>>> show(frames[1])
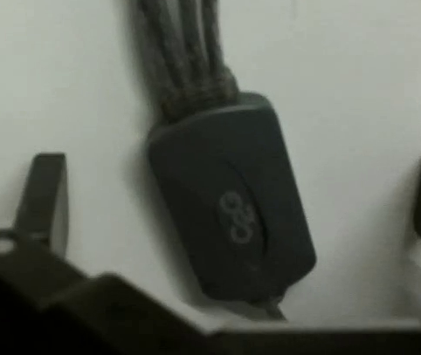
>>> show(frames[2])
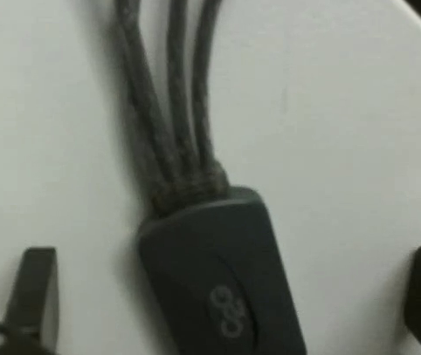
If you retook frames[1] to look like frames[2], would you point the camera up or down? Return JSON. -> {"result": "up"}
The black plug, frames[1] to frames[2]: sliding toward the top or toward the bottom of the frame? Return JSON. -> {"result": "toward the bottom"}
